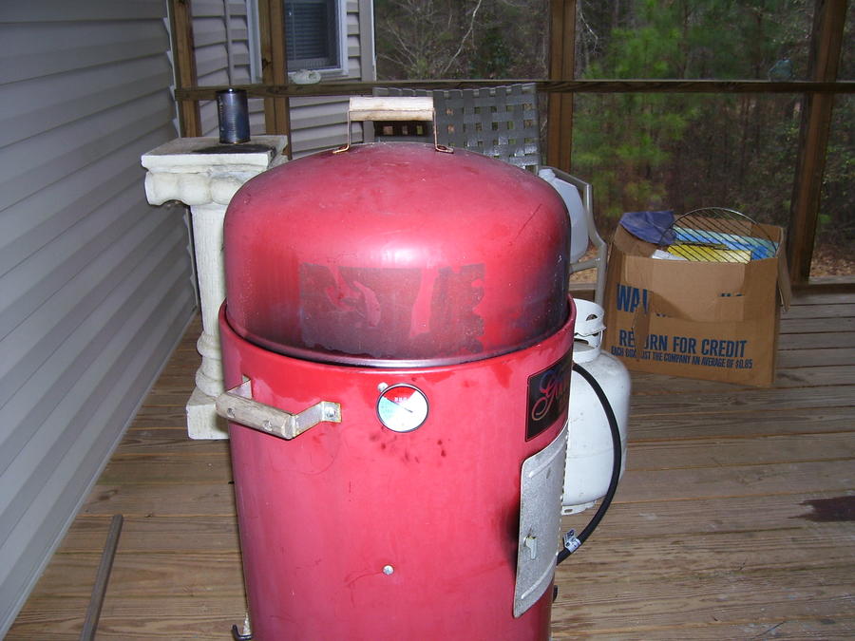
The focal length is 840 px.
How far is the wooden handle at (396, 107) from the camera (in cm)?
98.3
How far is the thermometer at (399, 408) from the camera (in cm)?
87.0
